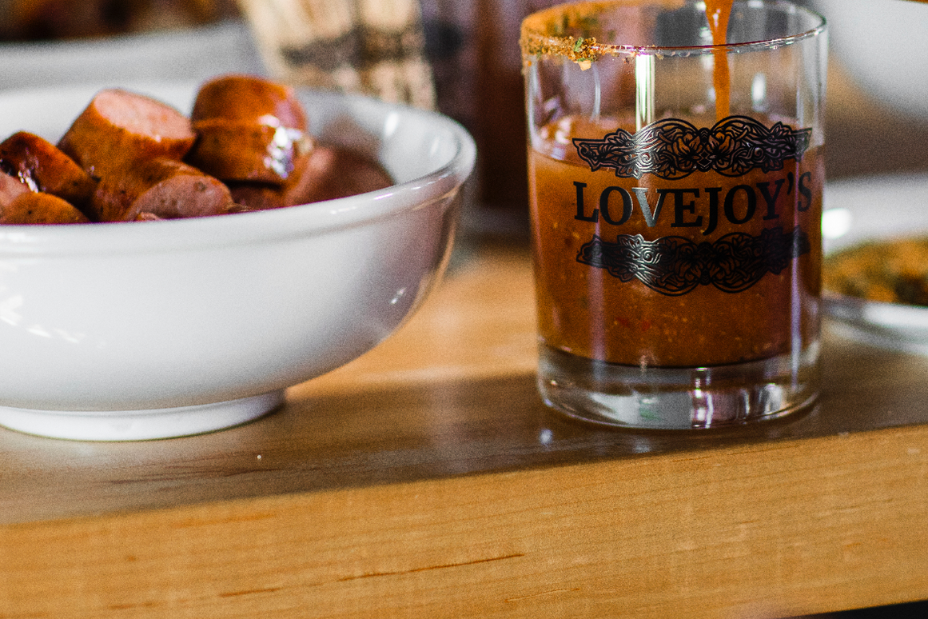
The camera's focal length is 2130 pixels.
How far does the camera sit from the browned sausage piece near (158, 192)?
[a] 113 cm
[b] 56 cm
Answer:
b
How far does the camera sit from the drinking glass?
[a] 26 cm
[b] 12 cm
[c] 6 cm
[d] 56 cm
Answer:
d
How far does the camera sit from the surface at (62, 443)?
[a] 38 cm
[b] 16 cm
[c] 25 cm
[d] 57 cm
Answer:
d
How far does the camera sit from the surface at (43, 255)?
[a] 36 cm
[b] 52 cm
Answer:
b
